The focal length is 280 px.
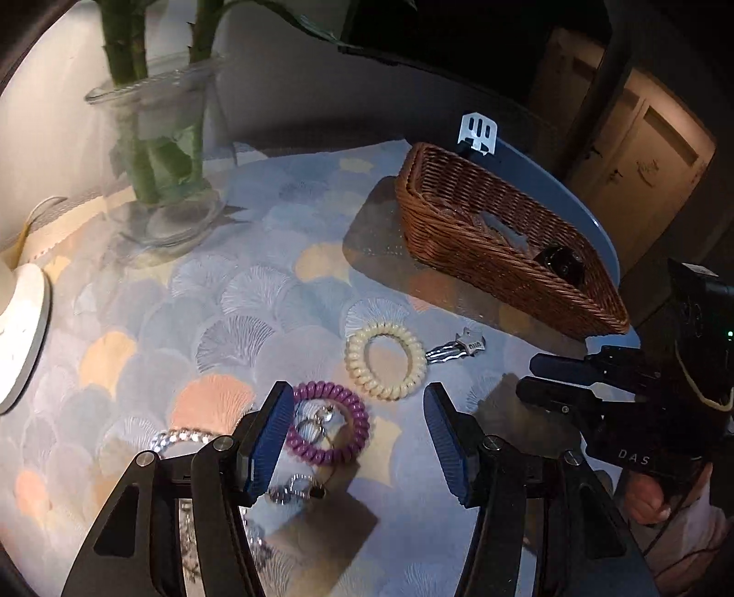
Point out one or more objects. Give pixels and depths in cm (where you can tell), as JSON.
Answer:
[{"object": "purple coil bracelet", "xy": [330, 425]}, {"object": "cream coil bracelet", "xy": [386, 360]}, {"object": "silver hair clip", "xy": [456, 351], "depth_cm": 21.0}]

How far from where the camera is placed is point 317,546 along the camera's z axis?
0.118m

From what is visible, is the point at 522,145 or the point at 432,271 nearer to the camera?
the point at 432,271

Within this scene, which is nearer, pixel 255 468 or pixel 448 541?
pixel 255 468

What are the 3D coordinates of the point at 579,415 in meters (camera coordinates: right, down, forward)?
(0.129, 0.060, 0.124)

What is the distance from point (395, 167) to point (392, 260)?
18.6cm

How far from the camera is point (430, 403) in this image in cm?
11.0

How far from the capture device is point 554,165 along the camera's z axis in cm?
105.5

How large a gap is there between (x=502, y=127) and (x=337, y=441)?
0.829m

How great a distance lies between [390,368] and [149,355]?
0.560 feet

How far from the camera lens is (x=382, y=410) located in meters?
0.175

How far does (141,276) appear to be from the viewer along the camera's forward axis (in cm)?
18.2

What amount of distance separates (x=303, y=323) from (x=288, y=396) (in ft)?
0.285

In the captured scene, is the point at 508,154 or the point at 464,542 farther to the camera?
the point at 508,154

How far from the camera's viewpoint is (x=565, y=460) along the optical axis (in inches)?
2.39

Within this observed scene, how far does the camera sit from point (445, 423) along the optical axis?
0.297ft

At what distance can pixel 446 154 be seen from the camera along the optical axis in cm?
30.5

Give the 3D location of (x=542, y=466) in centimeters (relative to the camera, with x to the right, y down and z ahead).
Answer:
(5.6, 4.7, 6.5)
